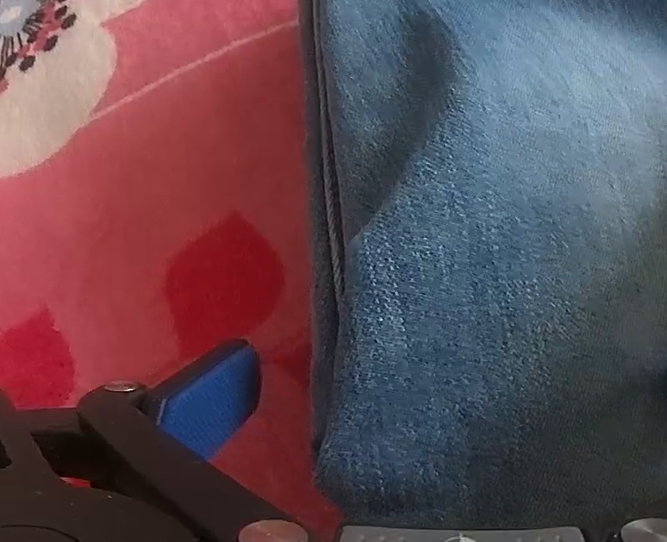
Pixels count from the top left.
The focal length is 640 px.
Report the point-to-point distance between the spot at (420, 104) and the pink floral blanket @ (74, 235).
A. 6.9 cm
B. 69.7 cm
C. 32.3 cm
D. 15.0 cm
D. 15.0 cm
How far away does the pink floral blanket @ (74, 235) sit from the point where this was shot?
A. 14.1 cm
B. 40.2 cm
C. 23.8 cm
C. 23.8 cm
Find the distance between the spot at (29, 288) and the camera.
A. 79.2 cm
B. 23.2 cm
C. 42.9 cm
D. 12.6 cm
B. 23.2 cm
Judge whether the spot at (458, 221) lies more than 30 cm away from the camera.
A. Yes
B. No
B. No
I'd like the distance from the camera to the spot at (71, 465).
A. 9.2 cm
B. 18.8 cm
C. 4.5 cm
A. 9.2 cm
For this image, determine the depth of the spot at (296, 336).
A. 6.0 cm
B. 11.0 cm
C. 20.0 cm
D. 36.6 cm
C. 20.0 cm
